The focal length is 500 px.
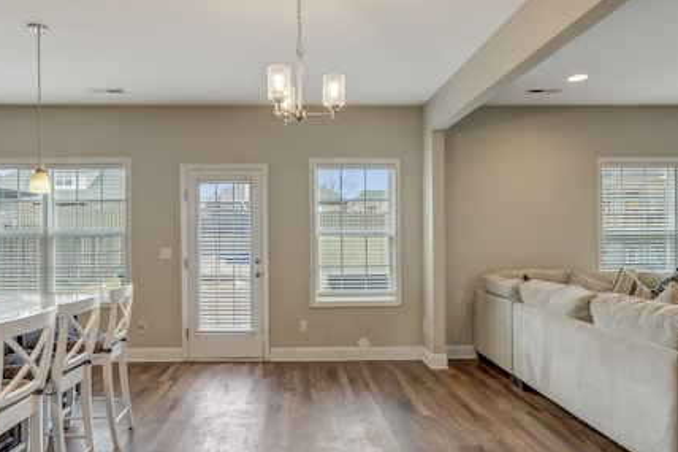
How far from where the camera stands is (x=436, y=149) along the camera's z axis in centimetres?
514

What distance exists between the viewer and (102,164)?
204 inches

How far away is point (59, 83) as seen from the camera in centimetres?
438

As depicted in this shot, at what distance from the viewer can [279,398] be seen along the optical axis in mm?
4033

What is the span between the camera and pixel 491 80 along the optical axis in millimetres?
3577

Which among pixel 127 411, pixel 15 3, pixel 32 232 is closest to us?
pixel 15 3

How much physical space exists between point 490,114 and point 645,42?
1825 millimetres

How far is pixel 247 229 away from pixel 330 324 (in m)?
1.34

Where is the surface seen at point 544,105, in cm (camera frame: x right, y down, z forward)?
(218, -129, 554)

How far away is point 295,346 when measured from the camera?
5.29 m

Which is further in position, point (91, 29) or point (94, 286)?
point (94, 286)

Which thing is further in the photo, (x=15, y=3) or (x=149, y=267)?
(x=149, y=267)

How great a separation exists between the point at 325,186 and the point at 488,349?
2339 mm

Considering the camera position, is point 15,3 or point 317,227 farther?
point 317,227

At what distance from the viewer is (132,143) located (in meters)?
5.22

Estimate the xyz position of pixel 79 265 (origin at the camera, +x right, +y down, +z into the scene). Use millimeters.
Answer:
(-2760, 422, 5156)

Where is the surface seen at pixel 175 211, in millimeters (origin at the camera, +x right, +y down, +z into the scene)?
(-1748, -150, 5218)

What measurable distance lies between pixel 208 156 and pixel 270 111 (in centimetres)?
81

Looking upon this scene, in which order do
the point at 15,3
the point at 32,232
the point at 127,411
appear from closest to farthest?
the point at 15,3, the point at 127,411, the point at 32,232

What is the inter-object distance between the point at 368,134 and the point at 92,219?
3.08 meters

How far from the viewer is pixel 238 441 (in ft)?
10.5

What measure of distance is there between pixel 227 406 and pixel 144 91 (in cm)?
299

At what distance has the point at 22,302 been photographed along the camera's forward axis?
3314 millimetres
